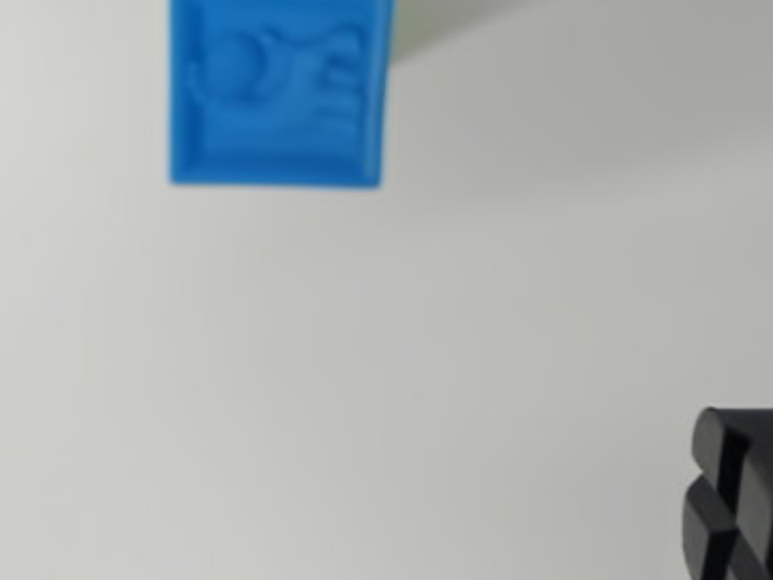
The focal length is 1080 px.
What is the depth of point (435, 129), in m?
0.373
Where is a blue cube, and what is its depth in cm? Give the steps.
Location: (277, 24)
Edges: (172, 62), (386, 68)
Span in the image = √((386 − 172)² + (68 − 62)²) = 214 px
True span ≈ 5.2 cm
Distance = focal length × true span ÷ span in the image = 1080 × 5.2 ÷ 214 = 26.2 cm
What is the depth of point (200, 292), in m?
0.391
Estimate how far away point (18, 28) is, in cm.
36.4
